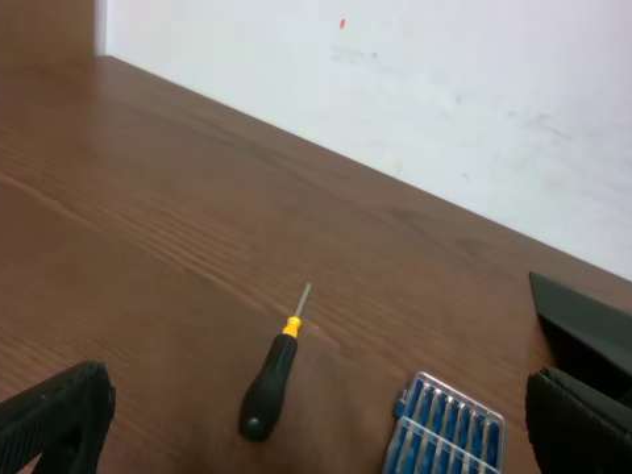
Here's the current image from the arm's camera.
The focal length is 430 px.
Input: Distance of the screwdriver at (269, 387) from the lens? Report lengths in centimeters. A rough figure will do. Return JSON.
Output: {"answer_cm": 26}
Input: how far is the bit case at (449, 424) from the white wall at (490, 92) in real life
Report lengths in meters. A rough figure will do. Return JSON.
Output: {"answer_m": 0.40}
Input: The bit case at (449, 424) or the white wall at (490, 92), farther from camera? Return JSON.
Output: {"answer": "white wall"}
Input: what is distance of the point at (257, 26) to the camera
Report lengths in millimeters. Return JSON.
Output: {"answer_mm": 578}
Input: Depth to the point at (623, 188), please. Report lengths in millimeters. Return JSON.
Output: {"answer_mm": 513}
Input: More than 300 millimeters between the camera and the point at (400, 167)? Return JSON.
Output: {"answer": true}
